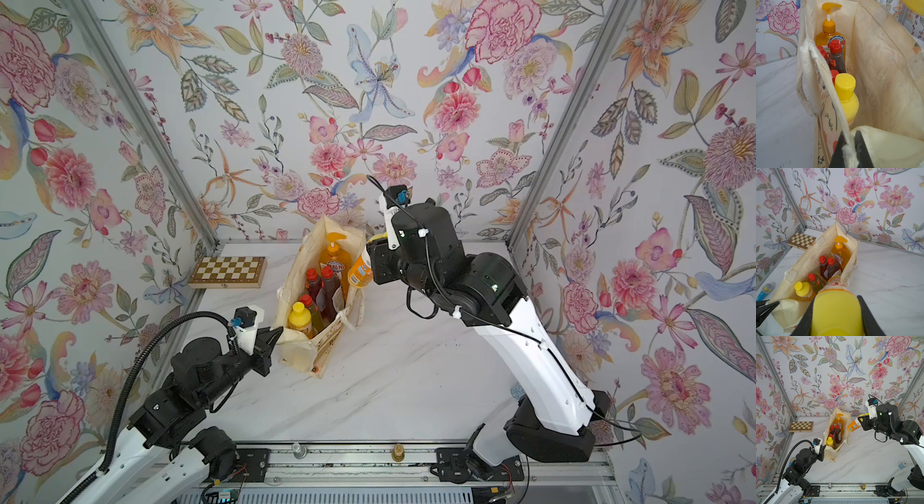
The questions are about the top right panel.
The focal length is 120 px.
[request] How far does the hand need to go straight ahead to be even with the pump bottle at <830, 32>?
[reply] Around 26.4 centimeters to go.
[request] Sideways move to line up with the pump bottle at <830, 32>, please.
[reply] About 5.8 centimeters left, I think.
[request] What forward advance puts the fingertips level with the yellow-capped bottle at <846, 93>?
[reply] 5.6 centimeters or so.
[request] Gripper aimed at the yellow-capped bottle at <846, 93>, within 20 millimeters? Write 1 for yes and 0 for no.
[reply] 1
